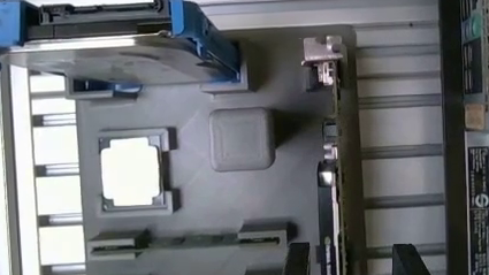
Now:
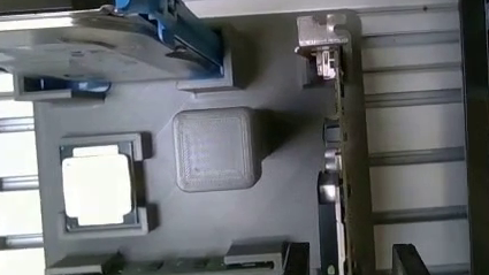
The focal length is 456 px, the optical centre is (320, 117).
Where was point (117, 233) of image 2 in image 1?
[146, 212]
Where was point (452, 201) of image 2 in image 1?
[432, 190]
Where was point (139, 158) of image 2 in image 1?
[166, 149]
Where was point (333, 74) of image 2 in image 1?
[331, 81]
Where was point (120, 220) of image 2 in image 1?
[149, 201]
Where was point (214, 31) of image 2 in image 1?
[233, 44]
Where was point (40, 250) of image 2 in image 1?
[79, 227]
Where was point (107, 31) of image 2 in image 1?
[157, 48]
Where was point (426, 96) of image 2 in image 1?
[410, 99]
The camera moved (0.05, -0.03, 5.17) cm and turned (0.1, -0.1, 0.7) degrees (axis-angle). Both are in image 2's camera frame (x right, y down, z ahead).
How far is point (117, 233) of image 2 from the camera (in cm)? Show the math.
In image 1: (146, 212)
Lens distortion: small
Without the rotation = (146, 212) rotated by (-0.1, 0.1, -0.7) degrees = (148, 215)
Parallax in x = 148 - 117 = 31 px
Pixels from centre = 148 - 320 = -172 px
Depth = (focal length * move right - pixels from centre * move ahead) / parallax = (456 * 0.05 - (-172) * 5.17) / 31 = (22.8 - (-889.24)) / 31 = 912.04 / 31 = 29.4 cm
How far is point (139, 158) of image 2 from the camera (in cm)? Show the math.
In image 1: (166, 149)
Lens distortion: small
Without the rotation = (166, 149) rotated by (-0.1, 0.1, -0.7) degrees = (167, 152)
Parallax in x = 167 - 139 = 28 px
Pixels from centre = 167 - 320 = -153 px
Depth = (focal length * move right - pixels from centre * move ahead) / parallax = (456 * 0.05 - (-153) * 5.17) / 28 = (22.8 - (-791.01)) / 28 = 813.81 / 28 = 29.1 cm
